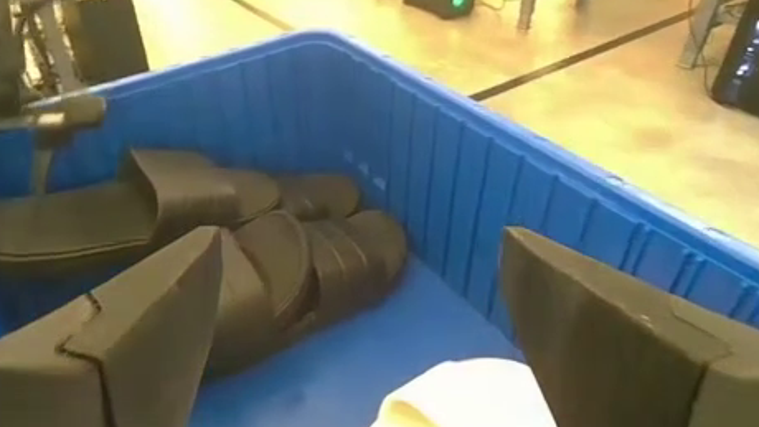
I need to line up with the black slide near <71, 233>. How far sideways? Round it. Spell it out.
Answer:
Nine inches left.
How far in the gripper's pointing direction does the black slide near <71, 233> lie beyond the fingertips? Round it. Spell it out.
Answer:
Twelve inches.
